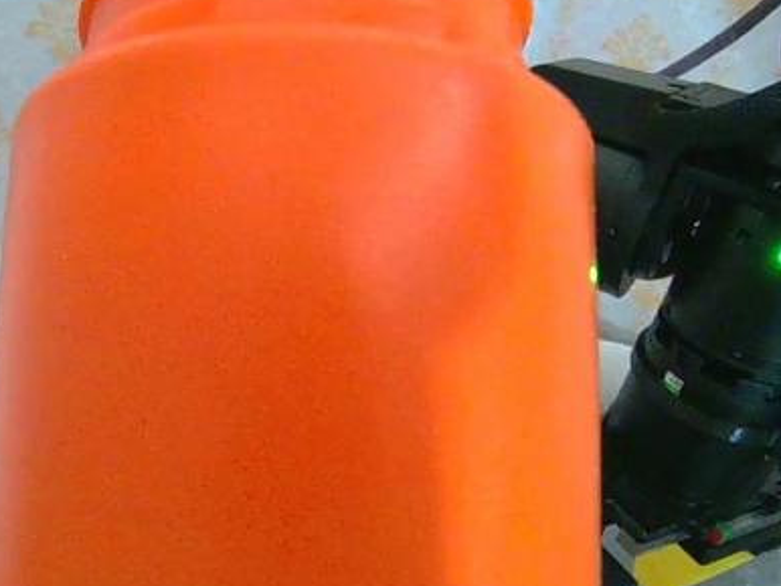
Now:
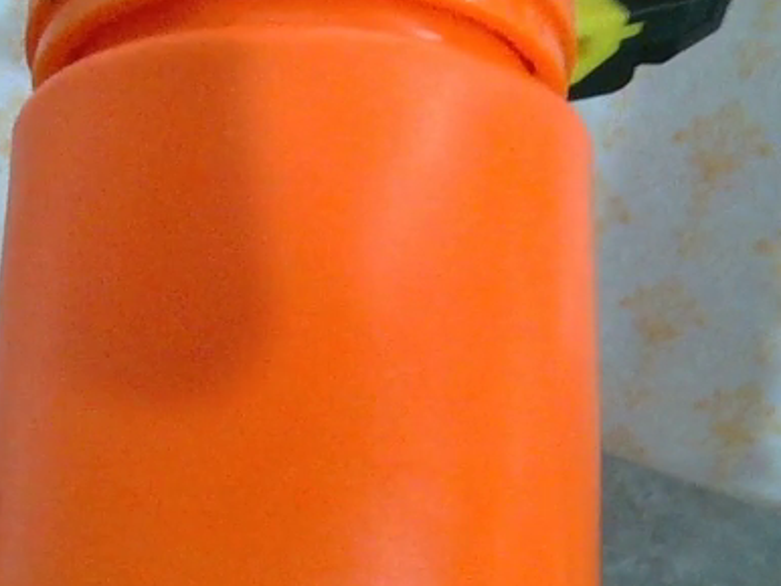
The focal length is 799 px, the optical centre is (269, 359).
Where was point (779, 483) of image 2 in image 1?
out of view
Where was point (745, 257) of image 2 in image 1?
out of view
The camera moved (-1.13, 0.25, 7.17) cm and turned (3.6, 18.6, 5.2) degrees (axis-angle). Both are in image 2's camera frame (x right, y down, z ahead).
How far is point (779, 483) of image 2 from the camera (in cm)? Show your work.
Match in image 1: out of view, so can't triangulate
Depth by eye ~ 57.5 cm
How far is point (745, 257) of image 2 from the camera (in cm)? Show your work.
Match in image 1: out of view, so can't triangulate
Depth by eye ~ 54.8 cm
